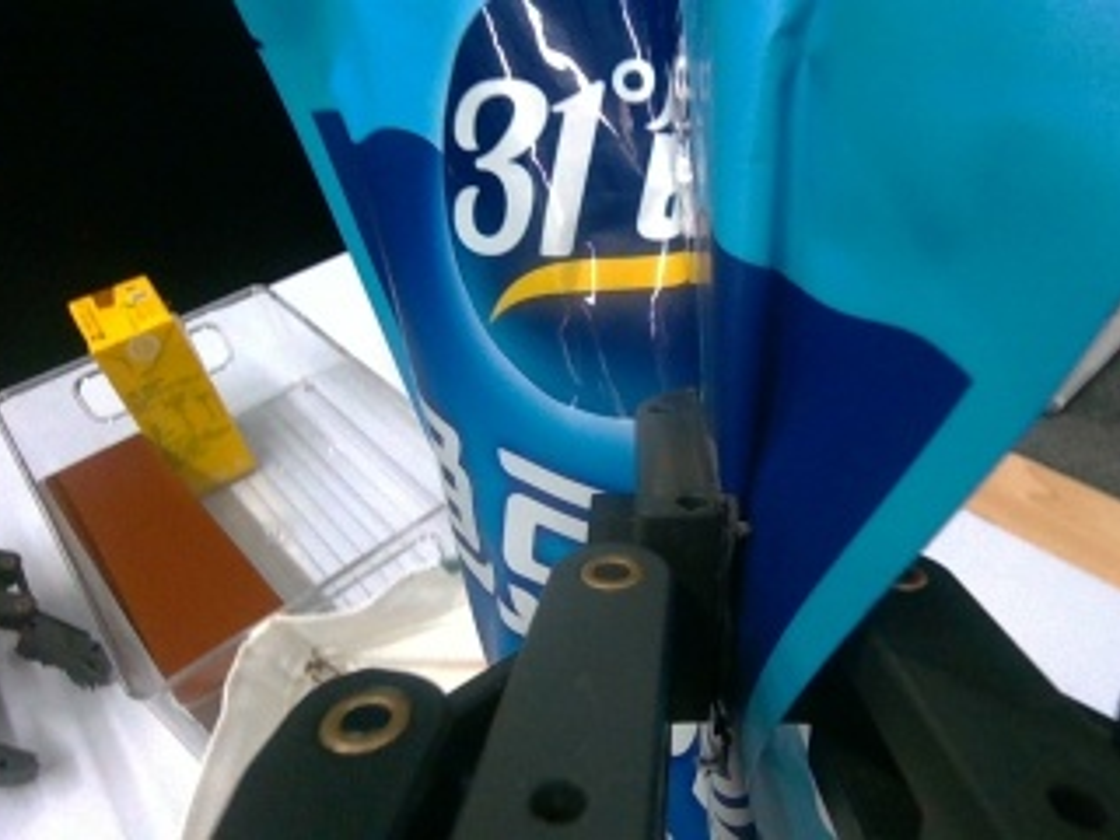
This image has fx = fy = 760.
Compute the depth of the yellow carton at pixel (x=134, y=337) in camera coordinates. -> 379 millimeters
